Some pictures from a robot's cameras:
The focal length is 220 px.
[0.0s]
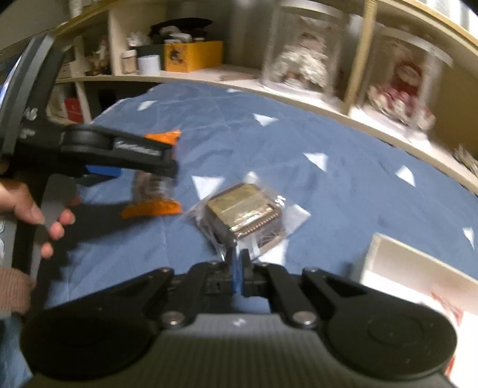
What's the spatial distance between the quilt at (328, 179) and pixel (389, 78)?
About 35.7 cm.

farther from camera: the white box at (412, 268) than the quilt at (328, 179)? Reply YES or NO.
NO.

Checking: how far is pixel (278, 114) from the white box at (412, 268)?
About 31.1 cm.

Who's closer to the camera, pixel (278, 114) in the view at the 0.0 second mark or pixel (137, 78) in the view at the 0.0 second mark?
Pixel (278, 114) in the view at the 0.0 second mark.

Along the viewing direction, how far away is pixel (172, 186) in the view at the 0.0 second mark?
About 24.3 cm.

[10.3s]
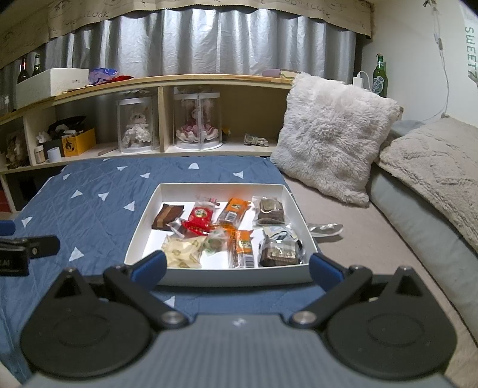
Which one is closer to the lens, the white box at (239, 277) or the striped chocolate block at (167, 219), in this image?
The white box.

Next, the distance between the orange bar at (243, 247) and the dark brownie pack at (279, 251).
About 6.3 cm.

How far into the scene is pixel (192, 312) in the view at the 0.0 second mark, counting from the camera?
About 6.0 cm.

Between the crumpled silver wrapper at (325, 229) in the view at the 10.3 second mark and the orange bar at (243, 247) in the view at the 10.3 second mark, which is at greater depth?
The crumpled silver wrapper.

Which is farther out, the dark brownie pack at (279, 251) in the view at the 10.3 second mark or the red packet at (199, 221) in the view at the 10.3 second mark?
The red packet.

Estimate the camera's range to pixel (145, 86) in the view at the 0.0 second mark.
About 59.4 cm.

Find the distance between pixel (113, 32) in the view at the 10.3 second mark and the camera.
About 72.7 cm.

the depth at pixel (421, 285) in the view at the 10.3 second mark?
About 6.2 cm.

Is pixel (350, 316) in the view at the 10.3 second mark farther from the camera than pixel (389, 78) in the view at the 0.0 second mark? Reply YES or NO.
NO.

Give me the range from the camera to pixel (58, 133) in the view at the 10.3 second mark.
About 76.9 cm.

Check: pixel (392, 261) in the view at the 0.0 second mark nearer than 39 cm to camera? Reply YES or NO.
YES.

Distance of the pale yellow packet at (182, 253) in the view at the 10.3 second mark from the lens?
About 36.8 cm.

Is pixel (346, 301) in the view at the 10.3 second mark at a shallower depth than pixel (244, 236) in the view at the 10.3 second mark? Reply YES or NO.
YES.

